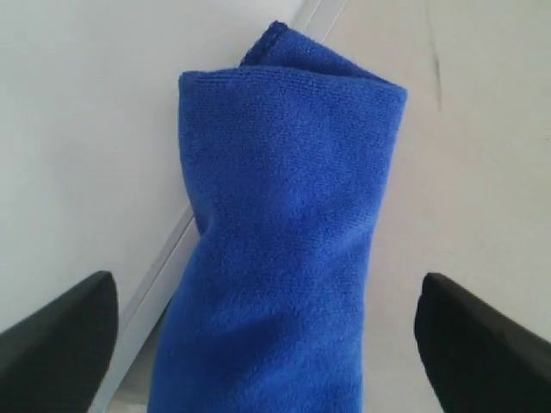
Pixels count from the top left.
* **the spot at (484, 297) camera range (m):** 0.202
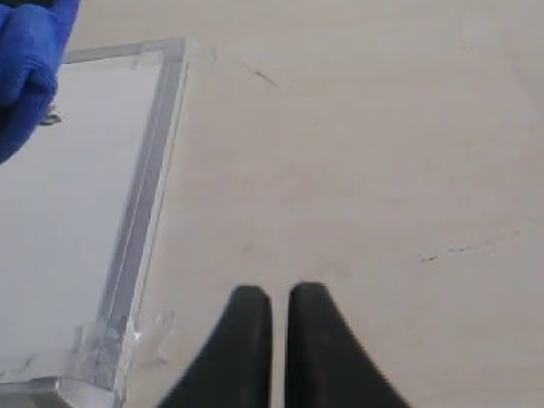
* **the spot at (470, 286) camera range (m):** 0.329
